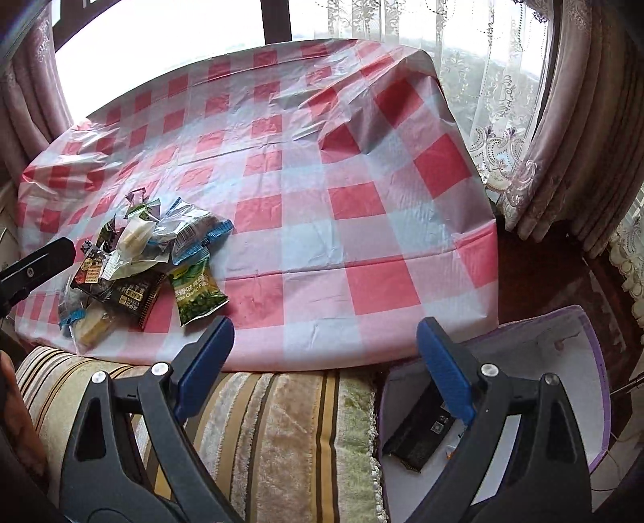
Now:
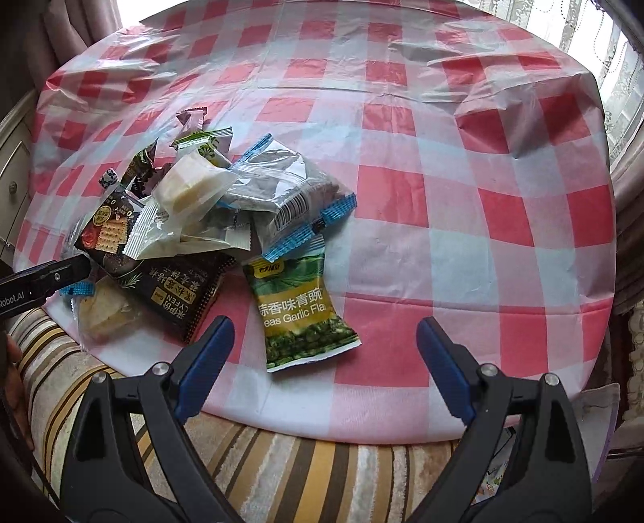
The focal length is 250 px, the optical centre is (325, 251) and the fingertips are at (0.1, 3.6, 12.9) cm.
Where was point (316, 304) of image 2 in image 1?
[201, 283]
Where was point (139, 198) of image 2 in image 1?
[108, 253]
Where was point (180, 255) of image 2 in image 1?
[133, 275]
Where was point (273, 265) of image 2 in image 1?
[183, 271]
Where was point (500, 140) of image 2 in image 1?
[353, 145]
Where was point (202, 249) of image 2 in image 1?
[144, 268]
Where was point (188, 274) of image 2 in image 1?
[138, 285]
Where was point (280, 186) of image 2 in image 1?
[180, 224]
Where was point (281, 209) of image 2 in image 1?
[178, 235]
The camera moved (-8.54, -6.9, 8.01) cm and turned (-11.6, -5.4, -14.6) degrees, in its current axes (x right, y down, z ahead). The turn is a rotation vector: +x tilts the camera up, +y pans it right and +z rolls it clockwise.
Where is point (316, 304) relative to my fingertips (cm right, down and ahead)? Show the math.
Same point in image 1: (201, 283)
Lens distortion: small
Corrected for the turn = (201, 283) rotated by (11.6, 5.4, 14.6) degrees = (231, 204)
Shift in y = 204 − 304 = -100 px
Pixels from centre = 204 − 251 = -47 px
Depth = (focal length × move down − pixels from centre × move ahead) / shift = (250 × (-6.9) − (-47) × 8.01) / (-100) = (-1725 − (-376.47)) / (-100) = -1348.53 / (-100) = 13.5 cm
Right of the camera = (x − centre x) × depth / focal length = (316 − 325) × 13.5 / 250 = -0.5 cm
Down from the camera = (y − centre y) × depth / focal length = (304 − 251) × 13.5 / 250 = 2.9 cm
From the fingertips = (right, down, depth) − fingertips = (-0.5, 2.9, 13.5) − (0.1, 3.6, 12.9) = (-0.6, -0.7, 0.6) cm
Between the fingers? maybe
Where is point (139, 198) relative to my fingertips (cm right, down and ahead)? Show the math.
Same point in image 1: (108, 253)
Lens distortion: too large to triangulate
Depth by eye ≈ 17.3 cm
Right of the camera ≈ -16.5 cm
Down from the camera ≈ -4.7 cm
From the fingertips = (right, down, depth) − fingertips = (-16.5, -4.7, 17.3) − (0.1, 3.6, 12.9) = (-16.6, -8.3, 4.4) cm
Between the fingers? no
